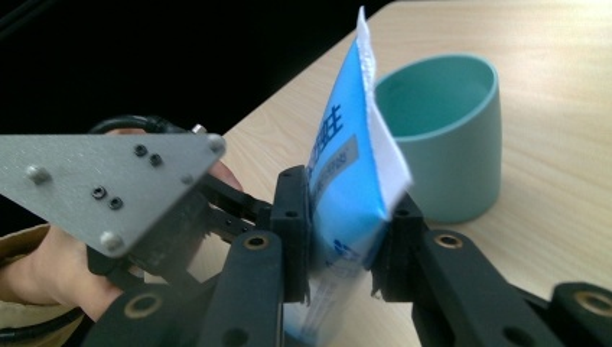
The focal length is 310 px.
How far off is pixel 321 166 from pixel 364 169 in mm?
15

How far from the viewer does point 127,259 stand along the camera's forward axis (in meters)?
0.154

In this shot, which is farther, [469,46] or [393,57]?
[393,57]

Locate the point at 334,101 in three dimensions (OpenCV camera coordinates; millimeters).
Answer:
(8, -19, 83)

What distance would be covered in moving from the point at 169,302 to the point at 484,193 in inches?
8.58

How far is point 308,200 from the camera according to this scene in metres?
0.088

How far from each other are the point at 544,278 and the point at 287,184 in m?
0.185

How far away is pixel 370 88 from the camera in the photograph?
0.074m

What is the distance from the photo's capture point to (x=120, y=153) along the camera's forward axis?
0.426 feet

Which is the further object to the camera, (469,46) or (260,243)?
(469,46)

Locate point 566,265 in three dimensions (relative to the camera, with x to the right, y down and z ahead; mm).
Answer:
(156, 54, 186)

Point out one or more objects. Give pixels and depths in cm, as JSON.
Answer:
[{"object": "mug", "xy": [445, 136], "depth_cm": 17.3}]

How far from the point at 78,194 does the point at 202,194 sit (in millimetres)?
66

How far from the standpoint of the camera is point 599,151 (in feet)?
0.728

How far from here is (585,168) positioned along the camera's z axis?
21.8 cm

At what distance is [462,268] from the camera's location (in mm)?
62

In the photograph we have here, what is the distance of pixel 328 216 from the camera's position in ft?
0.258

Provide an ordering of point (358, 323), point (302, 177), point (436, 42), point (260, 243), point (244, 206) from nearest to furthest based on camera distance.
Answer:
point (260, 243)
point (302, 177)
point (244, 206)
point (358, 323)
point (436, 42)
